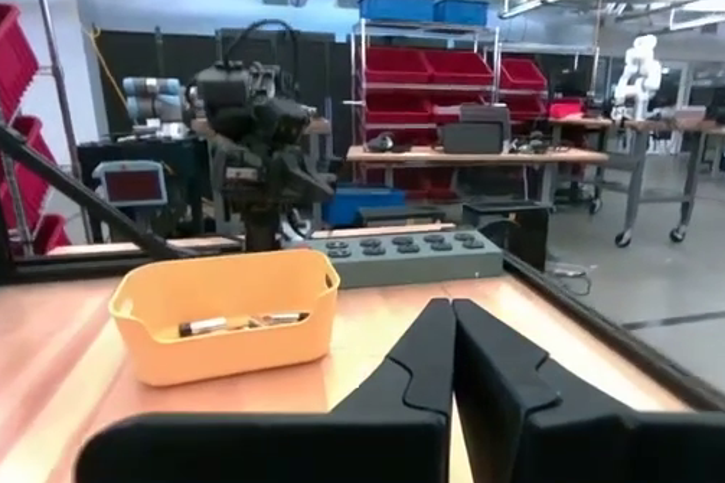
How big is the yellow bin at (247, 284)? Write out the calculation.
True size ≈ 18.7 cm
Opposite edges: (120, 330), (336, 294)
Size in the image = √((336 − 120)² + (330 − 294)²) = 219 px
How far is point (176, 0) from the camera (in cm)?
399.3
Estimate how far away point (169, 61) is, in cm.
317.8
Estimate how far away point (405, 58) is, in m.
3.424
